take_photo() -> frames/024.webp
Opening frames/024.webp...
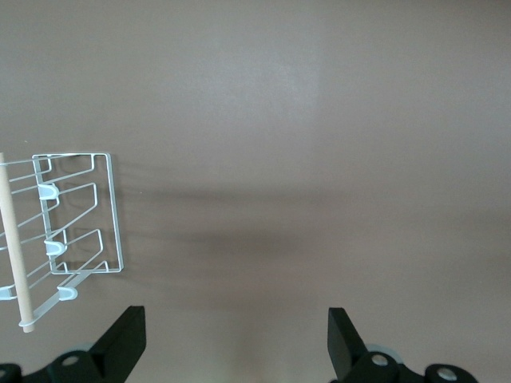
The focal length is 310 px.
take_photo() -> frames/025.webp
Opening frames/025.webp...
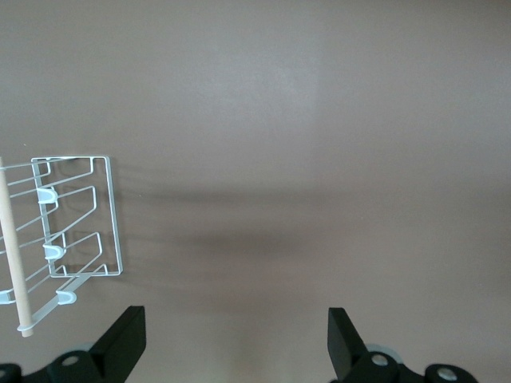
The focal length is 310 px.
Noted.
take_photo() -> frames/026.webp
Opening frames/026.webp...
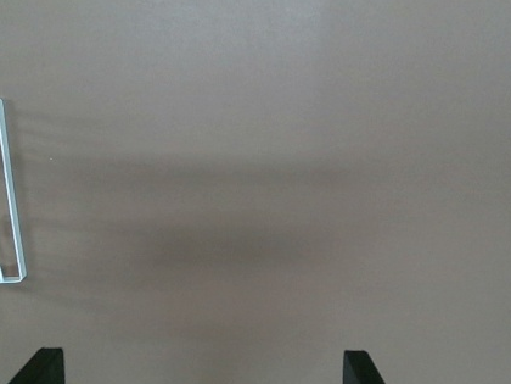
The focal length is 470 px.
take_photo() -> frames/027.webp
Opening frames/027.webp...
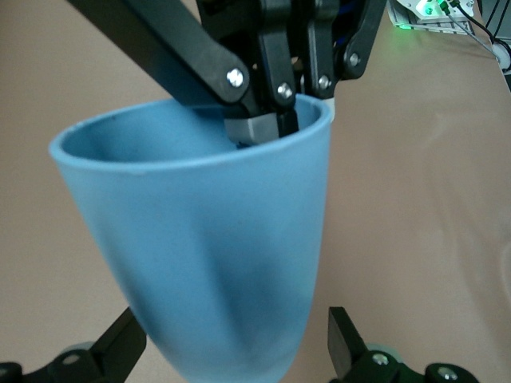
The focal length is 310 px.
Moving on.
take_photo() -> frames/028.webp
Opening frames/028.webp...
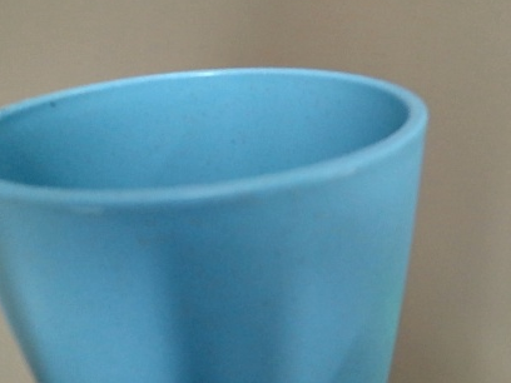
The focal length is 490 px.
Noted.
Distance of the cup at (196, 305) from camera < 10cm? Yes
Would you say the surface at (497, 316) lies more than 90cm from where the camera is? No
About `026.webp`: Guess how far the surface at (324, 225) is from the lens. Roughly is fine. 59cm
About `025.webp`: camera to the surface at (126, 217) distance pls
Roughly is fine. 57cm
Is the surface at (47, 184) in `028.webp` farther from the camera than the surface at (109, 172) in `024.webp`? No
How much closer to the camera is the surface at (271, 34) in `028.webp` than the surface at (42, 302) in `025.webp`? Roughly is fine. 13cm
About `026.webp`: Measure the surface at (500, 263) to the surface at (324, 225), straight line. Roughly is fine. 24cm
